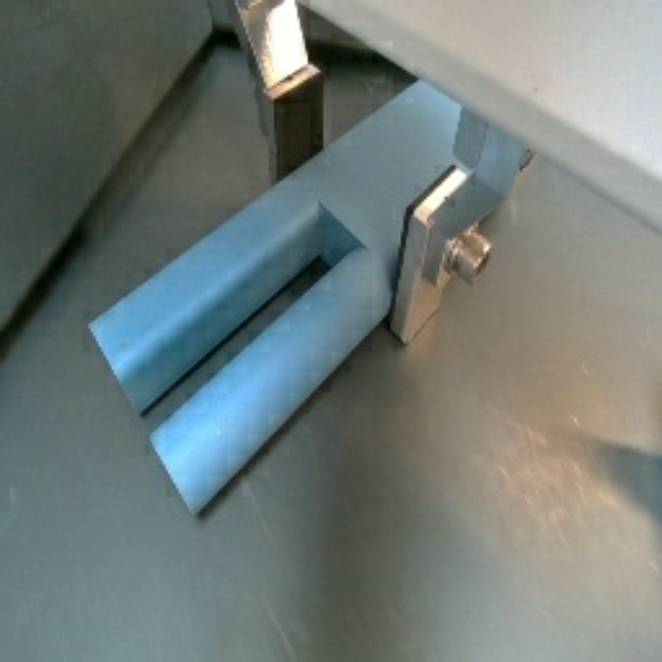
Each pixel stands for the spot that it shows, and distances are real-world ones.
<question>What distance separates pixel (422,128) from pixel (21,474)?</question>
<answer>I'd say 169 millimetres.</answer>
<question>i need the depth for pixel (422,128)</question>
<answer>About 170 millimetres from the camera.</answer>
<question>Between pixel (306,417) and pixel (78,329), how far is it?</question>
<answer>Around 83 millimetres.</answer>
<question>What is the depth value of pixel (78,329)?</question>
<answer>About 139 millimetres.</answer>
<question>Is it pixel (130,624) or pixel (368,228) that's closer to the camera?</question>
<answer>The closer one is pixel (130,624).</answer>
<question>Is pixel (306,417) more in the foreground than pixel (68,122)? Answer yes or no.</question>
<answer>Yes.</answer>
